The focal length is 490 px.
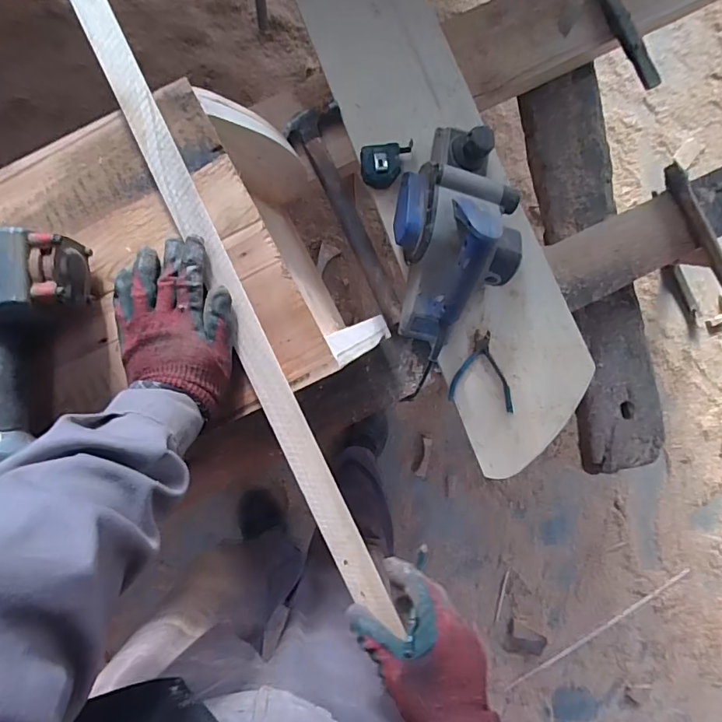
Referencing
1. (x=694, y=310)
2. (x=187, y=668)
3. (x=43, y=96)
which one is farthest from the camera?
(x=694, y=310)

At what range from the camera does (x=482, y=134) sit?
701 millimetres

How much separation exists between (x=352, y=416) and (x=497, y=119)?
3.431ft

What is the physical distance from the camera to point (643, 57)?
841 millimetres

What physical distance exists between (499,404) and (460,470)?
0.582 meters

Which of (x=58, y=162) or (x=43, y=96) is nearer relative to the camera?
(x=58, y=162)

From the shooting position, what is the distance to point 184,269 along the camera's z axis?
470 millimetres

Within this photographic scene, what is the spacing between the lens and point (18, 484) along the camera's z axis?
279mm

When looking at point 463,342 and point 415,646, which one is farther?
point 463,342

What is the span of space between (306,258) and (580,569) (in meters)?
1.158

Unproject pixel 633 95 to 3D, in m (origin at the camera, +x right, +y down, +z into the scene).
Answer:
(0.801, -0.781, 1.436)

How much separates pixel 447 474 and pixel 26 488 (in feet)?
3.738

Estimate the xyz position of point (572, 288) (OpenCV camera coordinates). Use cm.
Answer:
(35.4, -12.2, 81.9)

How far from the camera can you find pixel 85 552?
260 millimetres

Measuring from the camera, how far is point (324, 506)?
1.618 ft

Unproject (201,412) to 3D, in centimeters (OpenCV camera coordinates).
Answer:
(-14.8, 4.8, 45.2)

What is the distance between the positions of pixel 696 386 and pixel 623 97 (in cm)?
87.1

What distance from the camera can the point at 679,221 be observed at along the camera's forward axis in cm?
84.1

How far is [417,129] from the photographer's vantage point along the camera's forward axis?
80.3cm

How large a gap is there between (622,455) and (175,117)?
87.2cm

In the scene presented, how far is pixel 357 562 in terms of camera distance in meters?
0.494

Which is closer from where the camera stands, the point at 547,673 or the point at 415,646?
the point at 415,646

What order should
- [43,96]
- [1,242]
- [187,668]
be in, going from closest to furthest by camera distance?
[1,242] → [187,668] → [43,96]
